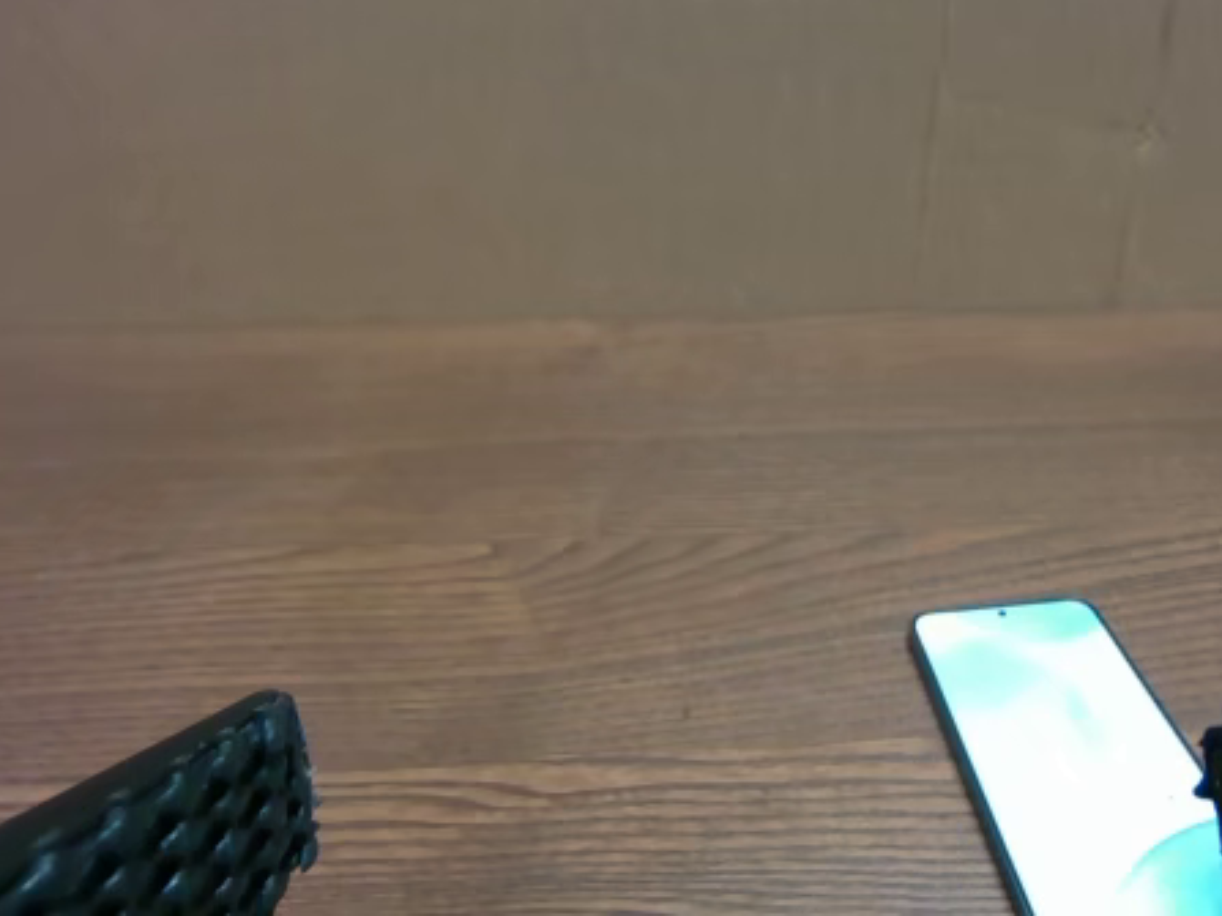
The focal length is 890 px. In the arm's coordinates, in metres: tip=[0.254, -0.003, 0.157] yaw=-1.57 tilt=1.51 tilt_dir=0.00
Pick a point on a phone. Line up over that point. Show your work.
Phone: pixel (1075, 756)
Going straight down, the gripper lands: below the picture
Offset right in the picture: about 0.115 m
Offset up in the picture: about 0.136 m
Picture right, in the arm's axes = (cos(yaw), sin(yaw)) = (cos(-1.57), sin(-1.57)) = (0.001, -1.000)
Picture up, in the arm's axes = (-sin(yaw), cos(yaw)) = (1.000, 0.001)
Move = offset right * picture right + offset up * picture up = 0.115 * (0.001, -1.000) + 0.136 * (1.000, 0.001) = (0.136, -0.115) m
Goal = tip + move = (0.254, -0.003) + (0.136, -0.115) = (0.390, -0.118) m
Distance to move = sqrt(0.136^2 + (-0.115)^2) = 0.178 m
Lined up before the move (within 0.02 m)? 0.178 >= 0.02, so no
